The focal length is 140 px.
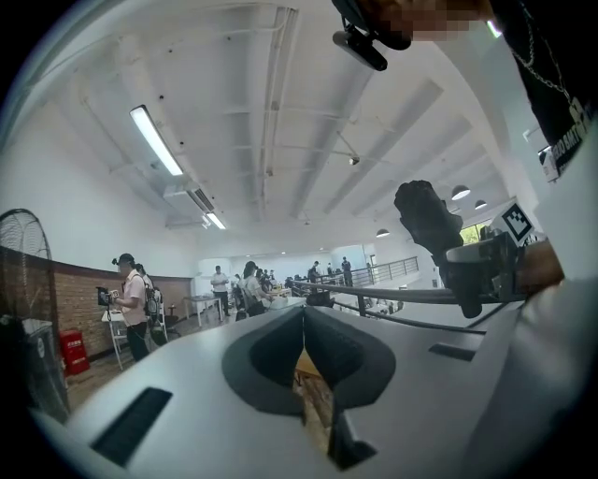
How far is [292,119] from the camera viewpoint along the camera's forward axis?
1.749 metres

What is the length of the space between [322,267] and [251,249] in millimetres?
3023

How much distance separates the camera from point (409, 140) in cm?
221.3

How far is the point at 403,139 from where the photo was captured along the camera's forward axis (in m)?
2.215

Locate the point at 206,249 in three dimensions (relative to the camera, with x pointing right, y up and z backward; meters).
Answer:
(-3.397, -0.372, -4.531)

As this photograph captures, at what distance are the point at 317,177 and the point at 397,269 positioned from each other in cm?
614.7

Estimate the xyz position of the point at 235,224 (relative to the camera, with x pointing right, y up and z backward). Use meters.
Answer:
(-2.364, 0.515, -4.901)

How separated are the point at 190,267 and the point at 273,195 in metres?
3.721

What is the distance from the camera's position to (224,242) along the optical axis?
4.716 metres

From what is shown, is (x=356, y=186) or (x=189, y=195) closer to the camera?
(x=189, y=195)

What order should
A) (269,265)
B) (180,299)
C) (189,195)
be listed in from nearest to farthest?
(189,195), (180,299), (269,265)

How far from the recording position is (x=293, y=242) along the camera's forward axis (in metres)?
5.228

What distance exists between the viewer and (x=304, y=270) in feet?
18.985

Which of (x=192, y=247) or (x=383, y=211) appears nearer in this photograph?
(x=192, y=247)

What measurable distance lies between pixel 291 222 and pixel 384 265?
4659mm

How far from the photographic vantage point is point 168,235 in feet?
9.912

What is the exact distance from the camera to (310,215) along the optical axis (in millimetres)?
5462

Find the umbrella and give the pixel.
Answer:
[429, 220]
